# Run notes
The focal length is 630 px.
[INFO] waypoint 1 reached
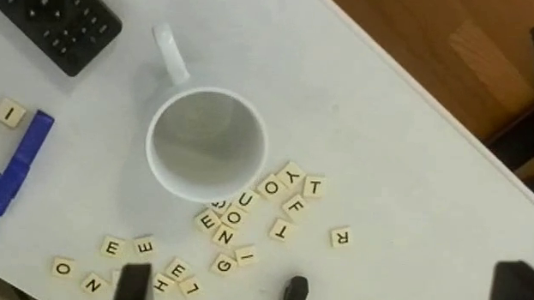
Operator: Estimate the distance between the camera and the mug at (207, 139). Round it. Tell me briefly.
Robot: 51 centimetres from the camera.
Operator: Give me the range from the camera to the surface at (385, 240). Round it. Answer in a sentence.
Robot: I'd estimate 58 centimetres.
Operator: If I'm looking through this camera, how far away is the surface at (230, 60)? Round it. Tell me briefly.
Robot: About 50 centimetres.
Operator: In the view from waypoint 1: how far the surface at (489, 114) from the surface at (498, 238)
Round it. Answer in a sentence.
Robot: My estimate is 73 centimetres.
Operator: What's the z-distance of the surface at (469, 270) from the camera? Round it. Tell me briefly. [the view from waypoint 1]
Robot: 61 centimetres from the camera.
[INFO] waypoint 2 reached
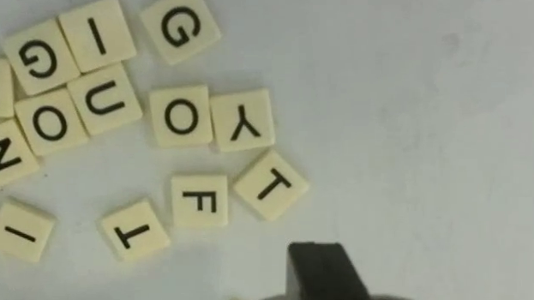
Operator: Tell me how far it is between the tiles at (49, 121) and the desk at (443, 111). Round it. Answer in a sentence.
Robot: My estimate is 13 centimetres.
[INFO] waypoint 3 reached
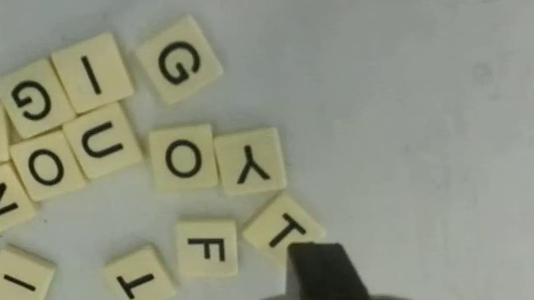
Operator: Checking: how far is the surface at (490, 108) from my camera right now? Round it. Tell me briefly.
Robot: About 18 centimetres.
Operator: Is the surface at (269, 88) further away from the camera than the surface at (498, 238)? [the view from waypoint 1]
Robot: no
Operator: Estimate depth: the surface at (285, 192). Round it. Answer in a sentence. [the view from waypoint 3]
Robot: I'd say 19 centimetres.
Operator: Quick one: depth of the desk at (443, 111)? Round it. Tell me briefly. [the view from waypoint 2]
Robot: Depth: 21 centimetres.
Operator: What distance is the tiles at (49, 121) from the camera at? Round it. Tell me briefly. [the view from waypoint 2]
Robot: Close to 20 centimetres.
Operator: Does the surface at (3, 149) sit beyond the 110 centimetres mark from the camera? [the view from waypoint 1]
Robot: no
